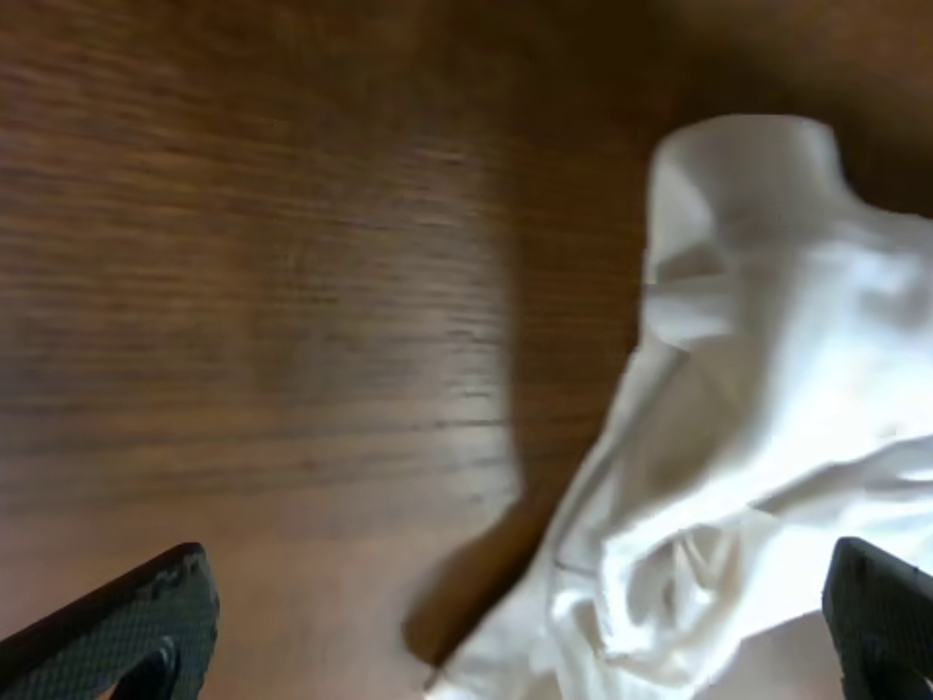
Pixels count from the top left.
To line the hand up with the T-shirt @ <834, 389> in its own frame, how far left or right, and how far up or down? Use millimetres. The gripper should go 49 mm right and 24 mm up.
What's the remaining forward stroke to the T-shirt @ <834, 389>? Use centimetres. Roughly 1.5 cm ahead of the tips.
